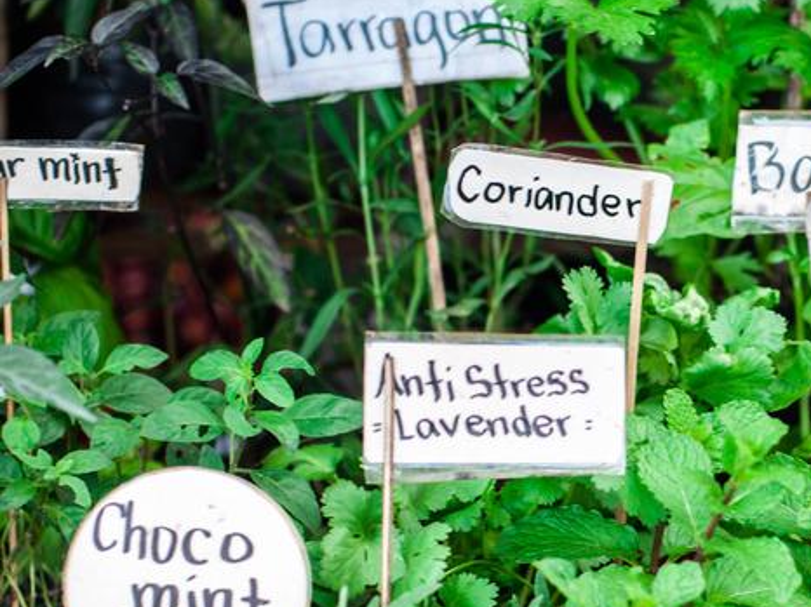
Is the plant stem at pixel <369, 216> more distant from the camera than 2 m? Return a boolean.
=> False
In this picture, how far from the camera is the mint leaf at pixel <566, 536>?
=> ~0.743 m
From where this photo was taken, how far away is the plant label at pixel <366, 28>?
=> ~0.861 m
